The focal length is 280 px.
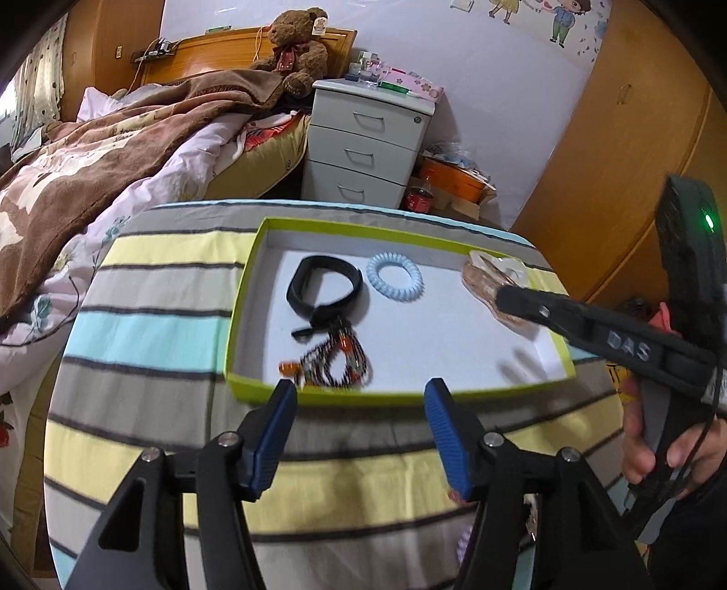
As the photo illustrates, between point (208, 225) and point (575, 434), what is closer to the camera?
point (575, 434)

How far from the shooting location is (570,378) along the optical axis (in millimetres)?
188

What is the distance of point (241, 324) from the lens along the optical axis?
0.169m

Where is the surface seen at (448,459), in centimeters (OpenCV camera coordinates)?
(2.9, 4.9, 8.0)

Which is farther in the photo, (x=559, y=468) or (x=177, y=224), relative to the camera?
(x=177, y=224)

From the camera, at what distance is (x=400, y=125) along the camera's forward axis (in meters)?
0.739

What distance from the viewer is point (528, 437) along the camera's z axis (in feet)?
0.598

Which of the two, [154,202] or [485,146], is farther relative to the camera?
[485,146]

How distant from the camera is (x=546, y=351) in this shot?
232 millimetres

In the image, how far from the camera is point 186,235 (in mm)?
236

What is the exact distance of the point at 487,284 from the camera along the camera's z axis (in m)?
0.248

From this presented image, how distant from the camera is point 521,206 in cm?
122.2

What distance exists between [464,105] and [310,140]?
0.745 metres

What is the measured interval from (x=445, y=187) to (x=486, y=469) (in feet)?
3.942

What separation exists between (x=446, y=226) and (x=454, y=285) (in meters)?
0.114

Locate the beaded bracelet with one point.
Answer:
[339, 363]

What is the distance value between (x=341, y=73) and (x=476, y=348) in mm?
1233

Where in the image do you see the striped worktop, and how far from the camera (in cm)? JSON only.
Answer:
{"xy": [150, 336], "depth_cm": 16.5}

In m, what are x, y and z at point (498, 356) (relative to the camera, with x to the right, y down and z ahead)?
(0.124, 0.039, 0.225)

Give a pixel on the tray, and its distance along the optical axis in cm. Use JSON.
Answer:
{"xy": [400, 400], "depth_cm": 16.2}
